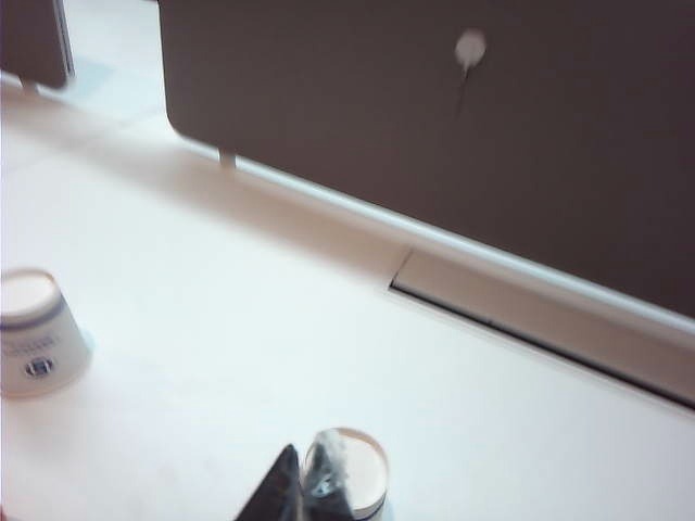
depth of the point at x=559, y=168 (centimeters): 55
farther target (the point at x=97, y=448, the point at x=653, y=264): point at x=653, y=264
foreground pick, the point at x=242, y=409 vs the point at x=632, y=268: point at x=242, y=409
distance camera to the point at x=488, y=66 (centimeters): 52
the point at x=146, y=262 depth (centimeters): 55
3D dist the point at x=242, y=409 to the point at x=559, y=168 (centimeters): 41
